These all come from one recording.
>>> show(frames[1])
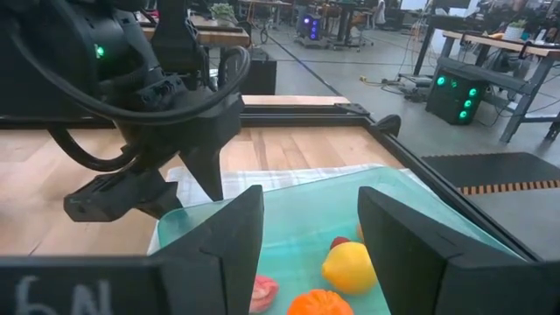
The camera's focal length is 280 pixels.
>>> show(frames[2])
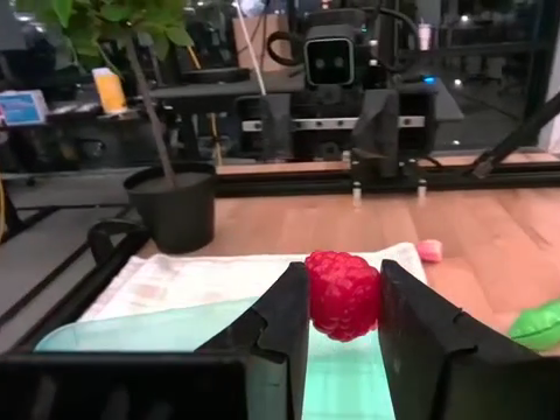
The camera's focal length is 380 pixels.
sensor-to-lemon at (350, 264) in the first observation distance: 24 cm
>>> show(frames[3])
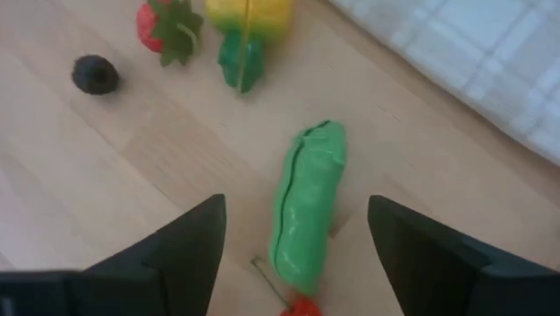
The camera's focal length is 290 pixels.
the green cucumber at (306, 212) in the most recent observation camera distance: 14 cm
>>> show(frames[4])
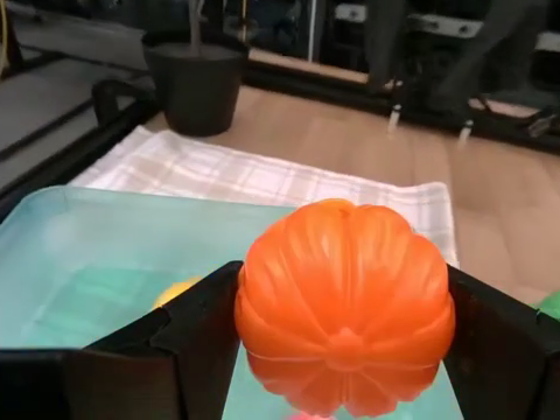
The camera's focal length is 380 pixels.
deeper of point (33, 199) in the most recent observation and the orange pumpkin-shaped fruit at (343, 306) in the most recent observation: Point (33, 199) in the most recent observation
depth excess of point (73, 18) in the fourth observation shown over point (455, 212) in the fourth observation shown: 283 cm
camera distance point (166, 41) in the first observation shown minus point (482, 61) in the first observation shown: -260 cm
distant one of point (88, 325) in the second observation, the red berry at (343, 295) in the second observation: Point (88, 325) in the second observation
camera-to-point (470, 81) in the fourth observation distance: 21 cm
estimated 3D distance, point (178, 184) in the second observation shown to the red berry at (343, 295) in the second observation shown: 45 cm
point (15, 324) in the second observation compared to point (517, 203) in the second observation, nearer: Point (517, 203) in the second observation
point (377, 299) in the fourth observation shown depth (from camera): 7 cm
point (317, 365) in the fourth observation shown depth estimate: 7 cm
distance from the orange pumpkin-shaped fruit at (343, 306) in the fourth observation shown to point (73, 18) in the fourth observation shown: 393 cm
